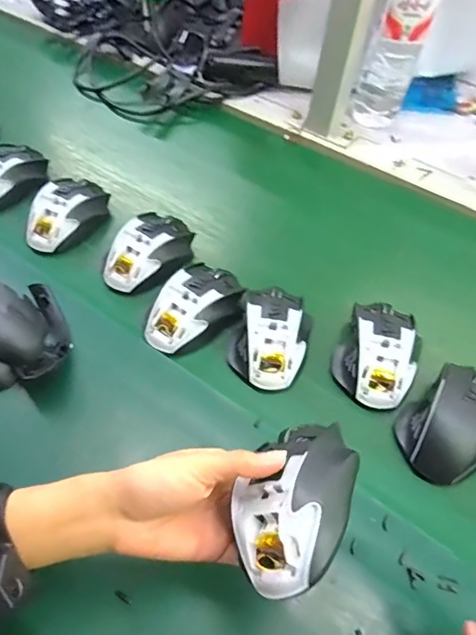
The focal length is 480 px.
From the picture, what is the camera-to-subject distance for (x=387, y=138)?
2.414 ft

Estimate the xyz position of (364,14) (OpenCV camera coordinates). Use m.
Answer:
(0.136, -0.328, 0.623)

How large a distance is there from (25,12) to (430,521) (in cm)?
100.8

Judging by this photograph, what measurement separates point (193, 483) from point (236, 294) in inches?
9.73

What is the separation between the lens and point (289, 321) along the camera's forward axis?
465mm

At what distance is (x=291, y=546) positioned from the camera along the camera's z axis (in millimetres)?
256

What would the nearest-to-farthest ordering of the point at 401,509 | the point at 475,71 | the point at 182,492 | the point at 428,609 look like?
the point at 182,492 < the point at 428,609 < the point at 401,509 < the point at 475,71

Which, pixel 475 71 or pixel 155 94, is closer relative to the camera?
pixel 155 94

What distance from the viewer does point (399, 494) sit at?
1.297 ft

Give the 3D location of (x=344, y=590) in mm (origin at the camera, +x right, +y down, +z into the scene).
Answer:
(79, 201, 338)

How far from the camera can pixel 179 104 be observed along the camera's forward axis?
72.6 cm

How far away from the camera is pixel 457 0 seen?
0.743m

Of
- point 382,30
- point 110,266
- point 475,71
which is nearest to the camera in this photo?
point 110,266

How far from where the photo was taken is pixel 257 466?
0.280m

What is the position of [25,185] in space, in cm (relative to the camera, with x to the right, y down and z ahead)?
(-26.2, -15.8, 60.2)

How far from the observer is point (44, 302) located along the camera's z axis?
1.522ft

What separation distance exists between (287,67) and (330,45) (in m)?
0.112

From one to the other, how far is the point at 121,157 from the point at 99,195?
0.117m

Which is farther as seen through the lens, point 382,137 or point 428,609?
point 382,137

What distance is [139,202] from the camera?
0.612m

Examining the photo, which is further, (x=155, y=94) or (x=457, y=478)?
(x=155, y=94)

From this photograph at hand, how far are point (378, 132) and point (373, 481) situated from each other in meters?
0.526
